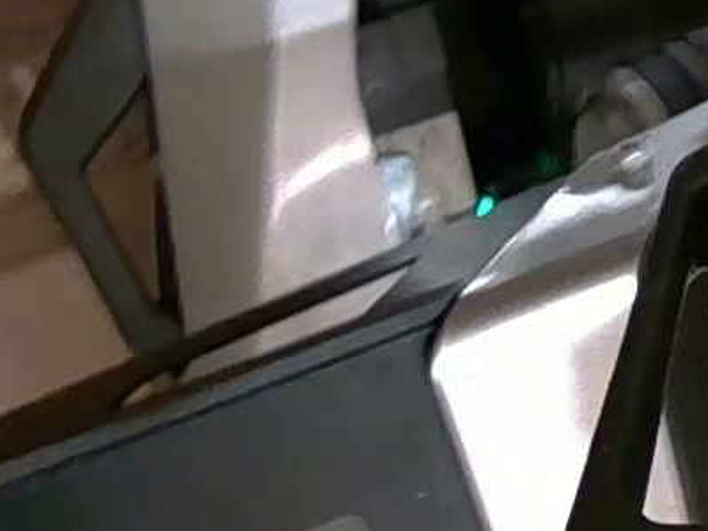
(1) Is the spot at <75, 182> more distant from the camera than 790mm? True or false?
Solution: False
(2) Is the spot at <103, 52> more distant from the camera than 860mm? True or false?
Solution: False
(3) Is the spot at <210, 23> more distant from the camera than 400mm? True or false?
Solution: True
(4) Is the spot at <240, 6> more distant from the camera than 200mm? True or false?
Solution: True
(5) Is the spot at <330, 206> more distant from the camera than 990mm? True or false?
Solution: False
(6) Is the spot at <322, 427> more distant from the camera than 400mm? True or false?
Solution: False
